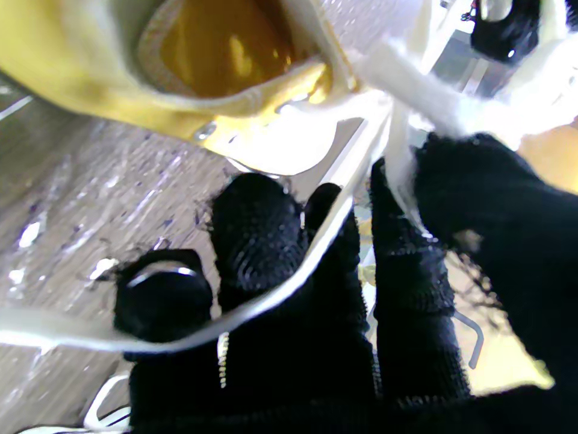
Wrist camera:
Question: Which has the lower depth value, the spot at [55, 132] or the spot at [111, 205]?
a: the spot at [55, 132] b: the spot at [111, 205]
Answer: a

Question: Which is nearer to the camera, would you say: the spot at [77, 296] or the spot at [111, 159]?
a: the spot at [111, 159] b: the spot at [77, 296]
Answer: a

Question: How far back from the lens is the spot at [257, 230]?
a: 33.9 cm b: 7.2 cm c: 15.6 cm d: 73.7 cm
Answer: b

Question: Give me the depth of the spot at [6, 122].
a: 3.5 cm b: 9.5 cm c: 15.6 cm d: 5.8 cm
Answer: b

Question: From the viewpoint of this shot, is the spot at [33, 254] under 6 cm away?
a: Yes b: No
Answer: b

